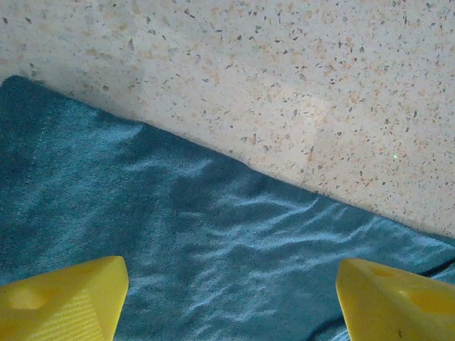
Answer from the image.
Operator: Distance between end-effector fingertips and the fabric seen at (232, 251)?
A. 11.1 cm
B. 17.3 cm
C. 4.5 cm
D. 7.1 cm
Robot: D
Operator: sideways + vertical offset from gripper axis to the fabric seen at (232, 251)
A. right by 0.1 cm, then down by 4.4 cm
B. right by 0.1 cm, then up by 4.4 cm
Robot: A
